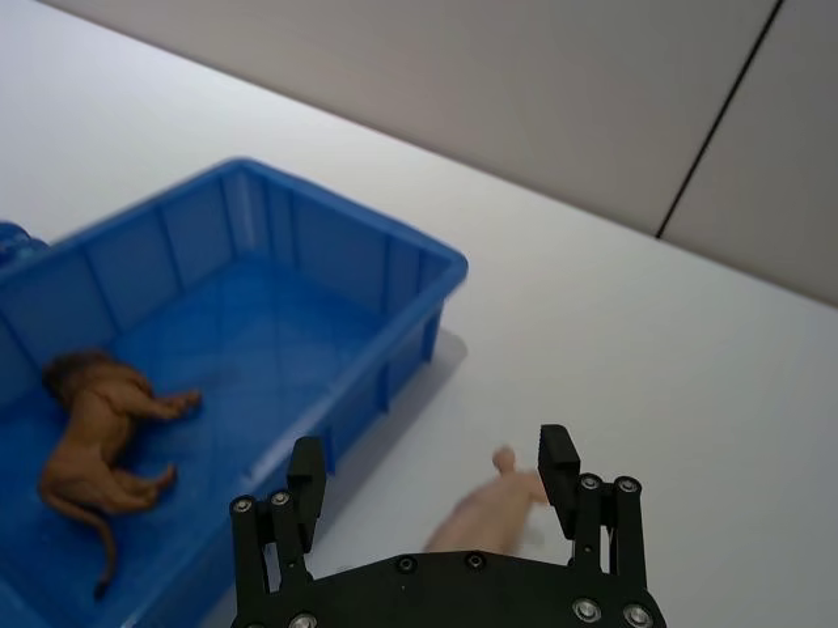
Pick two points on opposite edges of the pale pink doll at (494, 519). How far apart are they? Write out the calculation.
Real span: about 2.8 cm
Edges: (465, 497), (521, 540)
Span in pixels = sqrt((521 - 465)^2 + (540 - 497)^2) = 71 px
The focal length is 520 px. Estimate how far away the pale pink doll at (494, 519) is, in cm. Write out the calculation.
Distance = focal length * real span / span in pixels = 520 * 2.8 / 71 = 20.5 cm
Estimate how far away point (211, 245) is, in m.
0.340
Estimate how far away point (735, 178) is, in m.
0.400
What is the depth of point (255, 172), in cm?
32.8
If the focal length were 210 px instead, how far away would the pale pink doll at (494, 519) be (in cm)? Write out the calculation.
Distance = focal length * real span / span in pixels = 210 * 2.8 / 71 = 8.3 cm
